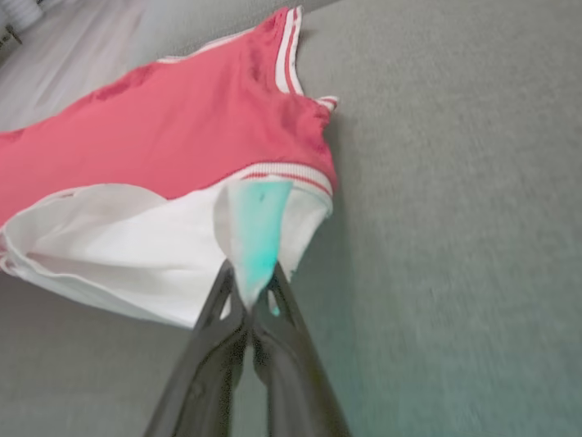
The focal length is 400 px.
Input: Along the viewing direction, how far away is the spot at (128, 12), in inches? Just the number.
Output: 78.9
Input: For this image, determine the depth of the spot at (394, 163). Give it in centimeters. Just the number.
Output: 20.4
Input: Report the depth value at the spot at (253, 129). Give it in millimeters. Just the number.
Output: 232
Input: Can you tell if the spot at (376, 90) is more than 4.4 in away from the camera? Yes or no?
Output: yes
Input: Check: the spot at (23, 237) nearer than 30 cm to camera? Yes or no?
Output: yes
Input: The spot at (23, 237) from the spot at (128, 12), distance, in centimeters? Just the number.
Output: 222.5
